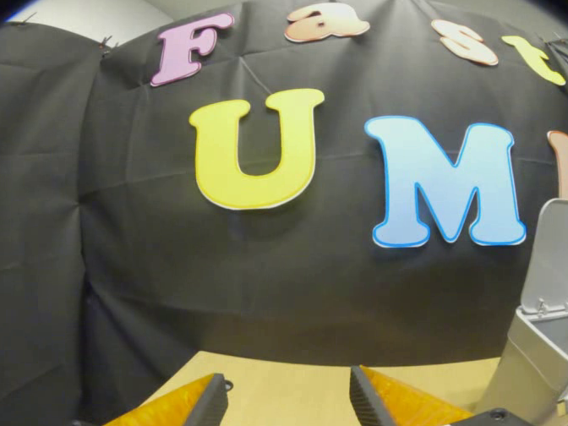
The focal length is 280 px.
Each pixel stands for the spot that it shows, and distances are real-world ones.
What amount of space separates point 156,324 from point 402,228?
2.339ft

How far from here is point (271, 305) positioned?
59.2 centimetres

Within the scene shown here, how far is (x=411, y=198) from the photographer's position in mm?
540

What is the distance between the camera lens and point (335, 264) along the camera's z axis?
57.3 centimetres

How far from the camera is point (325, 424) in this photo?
0.391 metres

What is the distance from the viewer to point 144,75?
77.2cm

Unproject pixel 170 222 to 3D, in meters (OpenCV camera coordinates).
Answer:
(-0.300, 0.021, 0.671)

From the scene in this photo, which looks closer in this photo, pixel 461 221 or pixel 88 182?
pixel 461 221

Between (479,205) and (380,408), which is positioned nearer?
(380,408)

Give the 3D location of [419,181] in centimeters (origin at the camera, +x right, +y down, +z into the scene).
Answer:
(29.6, -8.9, 54.1)

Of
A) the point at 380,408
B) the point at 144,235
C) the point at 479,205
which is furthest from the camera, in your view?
the point at 144,235

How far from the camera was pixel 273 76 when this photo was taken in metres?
0.649

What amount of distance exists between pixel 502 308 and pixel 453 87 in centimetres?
63.9

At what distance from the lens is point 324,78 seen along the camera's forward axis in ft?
2.031

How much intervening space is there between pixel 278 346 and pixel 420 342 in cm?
35.3

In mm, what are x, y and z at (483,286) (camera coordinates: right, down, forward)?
(477, 174, 489)

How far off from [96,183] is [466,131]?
1.087 meters

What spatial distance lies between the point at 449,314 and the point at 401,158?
423 mm

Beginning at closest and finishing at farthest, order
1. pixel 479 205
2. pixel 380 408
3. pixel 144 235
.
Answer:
pixel 380 408
pixel 479 205
pixel 144 235

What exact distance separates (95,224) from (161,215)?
0.998 ft

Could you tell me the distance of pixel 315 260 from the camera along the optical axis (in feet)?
1.916

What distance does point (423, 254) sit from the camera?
53.3 centimetres

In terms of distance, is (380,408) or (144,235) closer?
(380,408)
